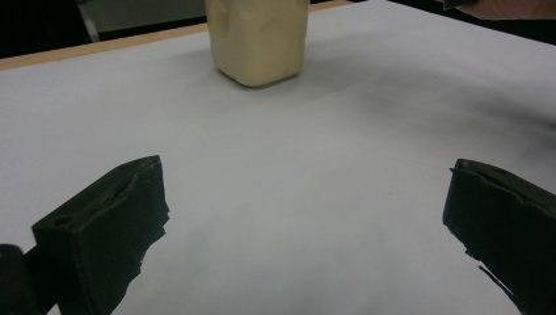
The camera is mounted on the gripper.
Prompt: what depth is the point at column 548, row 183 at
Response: 21 cm

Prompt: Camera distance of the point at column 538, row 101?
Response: 30 cm

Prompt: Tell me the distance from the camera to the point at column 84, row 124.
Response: 24 cm

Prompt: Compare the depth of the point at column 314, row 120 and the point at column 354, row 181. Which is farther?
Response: the point at column 314, row 120

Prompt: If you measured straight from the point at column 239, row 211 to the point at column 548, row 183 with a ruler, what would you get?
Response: 23 cm

